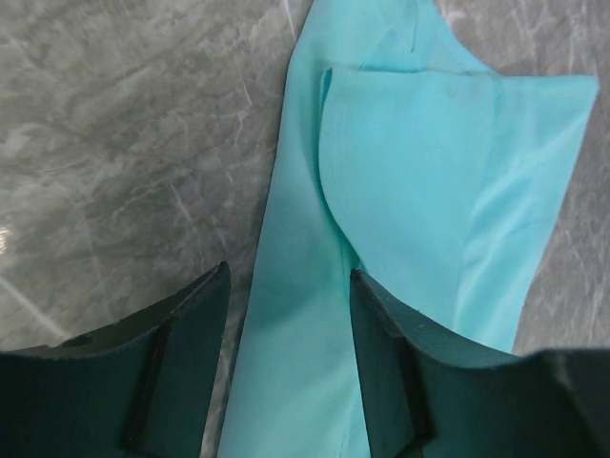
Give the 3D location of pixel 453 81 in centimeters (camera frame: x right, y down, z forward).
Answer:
(9.0, -9.0, 22.2)

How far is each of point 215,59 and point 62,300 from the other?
114mm

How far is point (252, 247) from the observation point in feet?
0.572

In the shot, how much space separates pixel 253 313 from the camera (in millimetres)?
169

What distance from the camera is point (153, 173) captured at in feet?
0.491

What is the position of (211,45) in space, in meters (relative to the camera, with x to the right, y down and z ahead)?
(-0.040, -0.079, 0.158)

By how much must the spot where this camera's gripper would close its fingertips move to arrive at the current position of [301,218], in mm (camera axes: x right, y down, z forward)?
(5, -24, 27)

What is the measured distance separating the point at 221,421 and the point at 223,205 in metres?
0.099

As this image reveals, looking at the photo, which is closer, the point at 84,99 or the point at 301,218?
the point at 84,99

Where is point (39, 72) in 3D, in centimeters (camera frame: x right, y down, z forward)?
(-9.1, -5.5, 12.8)

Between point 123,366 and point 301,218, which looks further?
point 301,218

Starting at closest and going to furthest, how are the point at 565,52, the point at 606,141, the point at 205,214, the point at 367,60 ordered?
the point at 205,214 < the point at 367,60 < the point at 565,52 < the point at 606,141

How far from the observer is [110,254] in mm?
143

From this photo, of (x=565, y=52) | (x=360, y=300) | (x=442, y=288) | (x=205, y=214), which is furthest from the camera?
(x=565, y=52)

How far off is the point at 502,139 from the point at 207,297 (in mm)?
216

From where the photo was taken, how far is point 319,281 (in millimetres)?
182

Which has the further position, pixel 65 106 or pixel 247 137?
pixel 247 137

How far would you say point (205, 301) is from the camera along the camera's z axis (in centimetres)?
11.5

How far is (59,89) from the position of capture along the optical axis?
131mm

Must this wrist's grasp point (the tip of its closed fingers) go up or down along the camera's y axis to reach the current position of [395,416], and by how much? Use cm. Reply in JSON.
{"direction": "down", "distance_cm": 2.0}

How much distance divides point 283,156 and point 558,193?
0.716 ft

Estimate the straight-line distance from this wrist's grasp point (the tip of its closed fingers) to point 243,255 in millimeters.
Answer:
32

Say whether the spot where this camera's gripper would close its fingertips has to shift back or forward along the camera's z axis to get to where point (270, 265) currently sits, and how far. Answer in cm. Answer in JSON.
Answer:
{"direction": "forward", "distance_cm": 2.2}

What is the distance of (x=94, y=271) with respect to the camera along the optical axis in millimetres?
141

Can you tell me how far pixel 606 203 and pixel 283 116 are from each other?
38.7 centimetres

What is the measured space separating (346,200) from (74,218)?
4.59 inches

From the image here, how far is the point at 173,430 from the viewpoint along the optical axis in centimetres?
8.9
